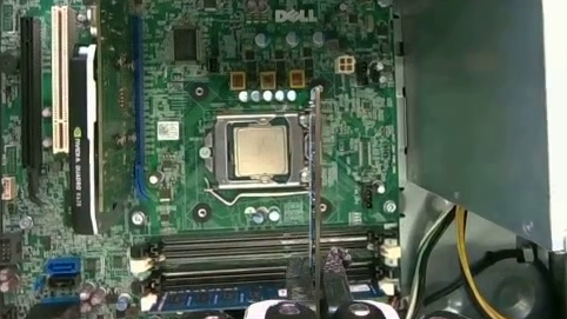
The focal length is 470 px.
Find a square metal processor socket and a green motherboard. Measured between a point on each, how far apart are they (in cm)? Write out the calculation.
Square metal processor socket: at (260, 146), depth ≈ 28.7 cm
Green motherboard: at (208, 71), depth ≈ 28.9 cm
Difference in the image plane ≈ 5.6 cm
Depth difference = 28.9 - 28.7 = 0.2 cm
Distance = √(difference in the image plane² + depth difference²) = √(5.6² + 0.2²) = 5.6 cm
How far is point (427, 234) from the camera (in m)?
0.294
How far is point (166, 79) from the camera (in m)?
0.289
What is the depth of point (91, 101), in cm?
21.6
